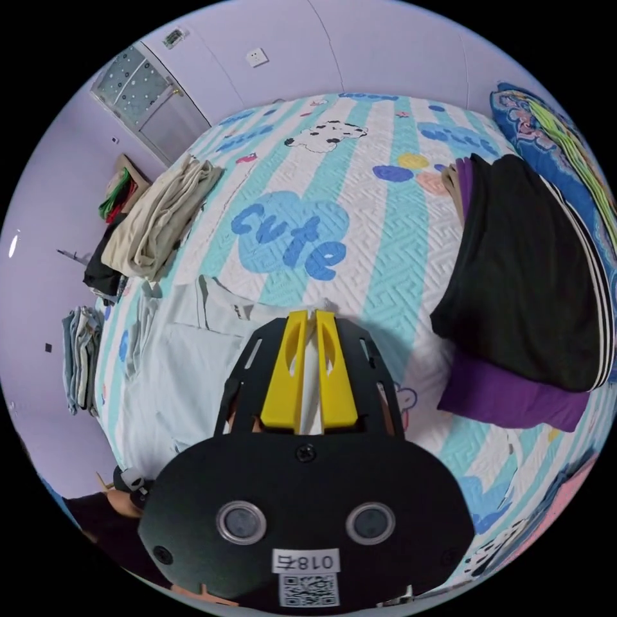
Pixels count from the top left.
How much distance separates the camera from the point at (361, 236)?
Answer:
Around 23.0 centimetres.
Distance from camera: which is greater, the bed @ (385, 257) or the point at (209, 315)?
Answer:
The point at (209, 315).
Taking 19 centimetres as the threshold, is the point at (310, 267) beyond it from the camera?
Answer:
Yes.
